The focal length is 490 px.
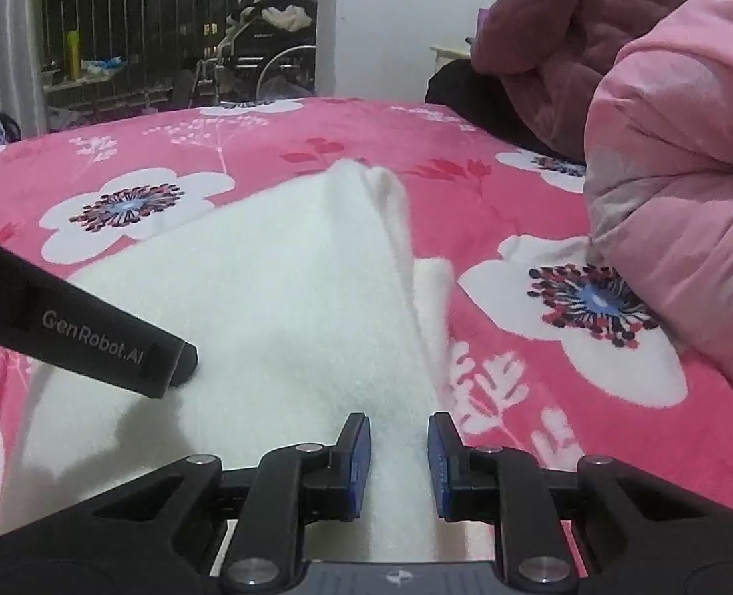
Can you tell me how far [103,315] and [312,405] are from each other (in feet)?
0.23

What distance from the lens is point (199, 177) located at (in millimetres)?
568

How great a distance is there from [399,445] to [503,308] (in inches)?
8.93

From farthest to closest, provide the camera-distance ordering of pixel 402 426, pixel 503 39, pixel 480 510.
pixel 503 39, pixel 402 426, pixel 480 510

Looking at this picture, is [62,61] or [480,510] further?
[62,61]

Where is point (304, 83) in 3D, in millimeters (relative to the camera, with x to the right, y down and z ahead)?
(-270, -904, 1971)

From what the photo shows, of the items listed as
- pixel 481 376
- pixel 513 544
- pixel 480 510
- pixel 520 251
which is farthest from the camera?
pixel 520 251

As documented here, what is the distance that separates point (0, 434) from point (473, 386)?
0.28 meters

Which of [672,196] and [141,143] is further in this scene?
[141,143]

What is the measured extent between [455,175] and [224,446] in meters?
0.52

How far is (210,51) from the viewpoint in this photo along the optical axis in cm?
209.3

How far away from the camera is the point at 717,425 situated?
0.774ft

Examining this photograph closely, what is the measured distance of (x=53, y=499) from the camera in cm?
12.9

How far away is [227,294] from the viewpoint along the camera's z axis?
214 mm

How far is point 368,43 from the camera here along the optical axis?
5.527 feet

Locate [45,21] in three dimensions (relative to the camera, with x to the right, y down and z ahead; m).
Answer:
(-1.933, -1.640, 2.178)

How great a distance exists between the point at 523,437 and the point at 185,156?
1.923ft

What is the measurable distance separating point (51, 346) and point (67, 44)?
91.08 inches

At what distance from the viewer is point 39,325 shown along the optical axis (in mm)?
88

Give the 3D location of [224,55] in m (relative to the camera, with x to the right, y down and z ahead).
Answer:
(-0.652, -1.088, 2.009)

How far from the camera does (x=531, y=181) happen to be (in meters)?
0.59

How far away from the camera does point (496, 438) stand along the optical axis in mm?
239

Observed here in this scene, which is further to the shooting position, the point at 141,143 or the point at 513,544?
the point at 141,143
